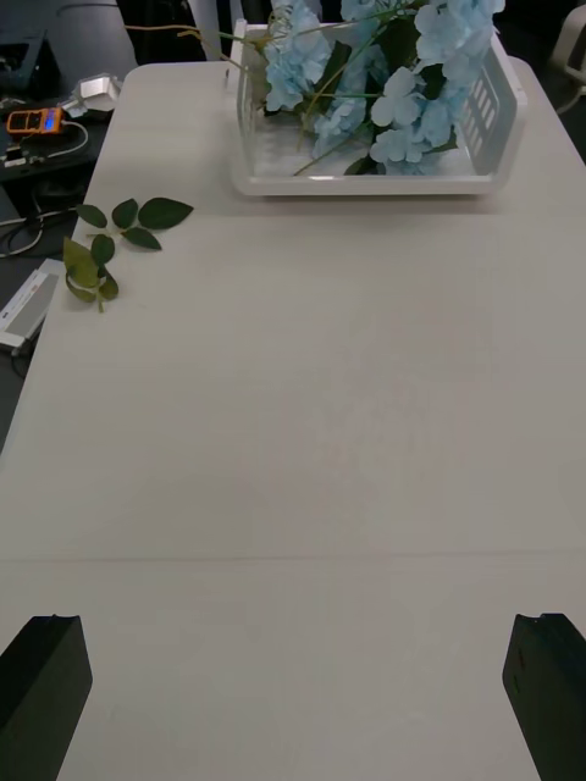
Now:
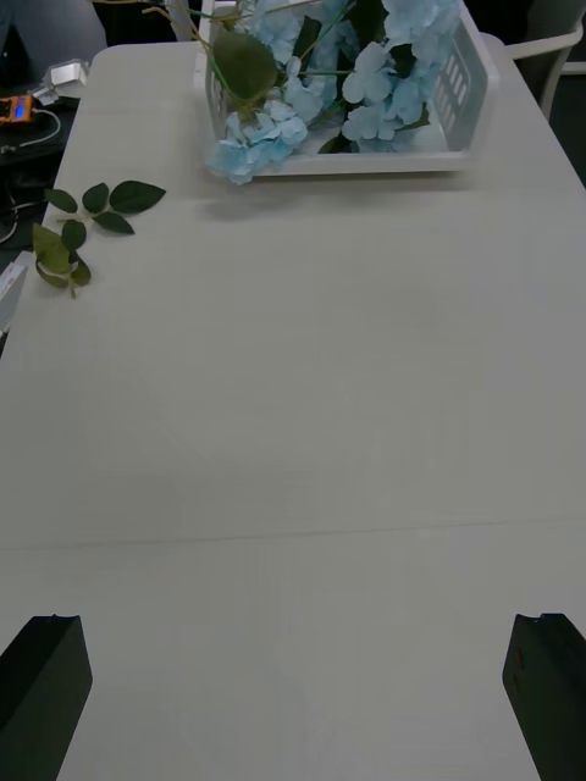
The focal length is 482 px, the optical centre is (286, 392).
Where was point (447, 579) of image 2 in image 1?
[469, 608]
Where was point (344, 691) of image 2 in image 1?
[363, 720]
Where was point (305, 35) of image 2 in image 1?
[336, 58]
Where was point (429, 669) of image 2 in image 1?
[449, 701]
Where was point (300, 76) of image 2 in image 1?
[329, 98]
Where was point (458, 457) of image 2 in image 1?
[481, 483]
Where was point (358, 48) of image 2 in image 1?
[387, 72]
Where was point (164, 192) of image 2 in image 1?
[191, 208]
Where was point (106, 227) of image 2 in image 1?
[135, 242]
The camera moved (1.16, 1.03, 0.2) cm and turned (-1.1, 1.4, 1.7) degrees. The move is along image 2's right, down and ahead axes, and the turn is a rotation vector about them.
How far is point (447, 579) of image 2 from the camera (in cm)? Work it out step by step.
Same point in image 1: (469, 608)
Lens distortion: small
With the camera's turn undone = (469, 608) rotated by (1.1, -1.4, -1.7) degrees = (460, 590)
Parallax in x = 460 − 447 = 13 px
Pixels from centre = 460 − 286 = 174 px
Depth = (focal length × move right − pixels from centre × move ahead) ÷ parallax = (482 × 1.16 − 174 × 0.2) ÷ 13 = (559.12 − 34.8) ÷ 13 = 524.32 ÷ 13 = 40.3 cm
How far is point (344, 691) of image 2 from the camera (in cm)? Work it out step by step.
Same point in image 1: (363, 720)
Lens distortion: small
With the camera's turn undone = (363, 720) rotated by (1.1, -1.4, -1.7) degrees = (359, 703)
Parallax in x = 359 − 344 = 15 px
Pixels from centre = 359 − 286 = 73 px
Depth = (focal length × move right − pixels from centre × move ahead) ÷ parallax = (482 × 1.16 − 73 × 0.2) ÷ 15 = (559.12 − 14.6) ÷ 15 = 544.52 ÷ 15 = 36.3 cm
